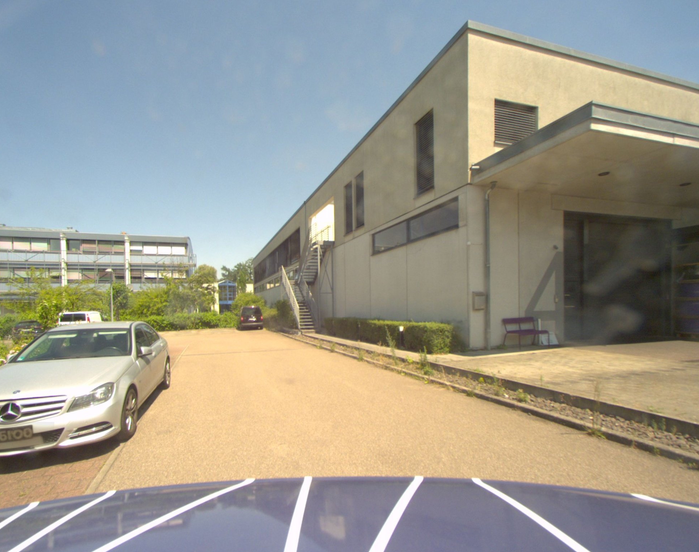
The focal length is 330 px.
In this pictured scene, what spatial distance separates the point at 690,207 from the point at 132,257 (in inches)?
1622

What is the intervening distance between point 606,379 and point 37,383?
923 centimetres

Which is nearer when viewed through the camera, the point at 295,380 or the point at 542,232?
the point at 295,380

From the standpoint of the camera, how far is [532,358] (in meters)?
9.13

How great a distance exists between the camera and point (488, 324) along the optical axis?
381 inches

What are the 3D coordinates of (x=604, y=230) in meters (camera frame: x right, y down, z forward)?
(8.54, -1.43, 12.62)

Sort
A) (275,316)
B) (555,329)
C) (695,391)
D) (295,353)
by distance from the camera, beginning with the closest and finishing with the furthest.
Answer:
(695,391) → (555,329) → (295,353) → (275,316)

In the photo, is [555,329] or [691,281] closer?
[555,329]

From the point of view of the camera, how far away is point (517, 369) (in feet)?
25.5

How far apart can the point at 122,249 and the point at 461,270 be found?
1689 inches

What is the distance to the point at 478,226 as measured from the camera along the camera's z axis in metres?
9.95

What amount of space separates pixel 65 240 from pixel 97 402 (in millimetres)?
39380

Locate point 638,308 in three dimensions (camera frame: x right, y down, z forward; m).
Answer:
(10.22, 1.26, 13.15)

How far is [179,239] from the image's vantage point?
118 ft

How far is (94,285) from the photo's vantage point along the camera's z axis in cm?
3206

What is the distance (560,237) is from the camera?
440 inches

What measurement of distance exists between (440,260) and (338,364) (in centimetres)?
457

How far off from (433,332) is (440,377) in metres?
2.21

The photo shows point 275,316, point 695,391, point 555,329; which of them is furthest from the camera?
point 275,316

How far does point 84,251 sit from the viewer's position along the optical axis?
32.7 metres

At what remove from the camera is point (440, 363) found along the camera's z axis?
8507 millimetres

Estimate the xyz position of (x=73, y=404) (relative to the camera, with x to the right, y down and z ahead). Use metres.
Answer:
(-2.87, 1.31, 2.93)

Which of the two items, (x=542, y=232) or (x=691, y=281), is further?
(x=691, y=281)
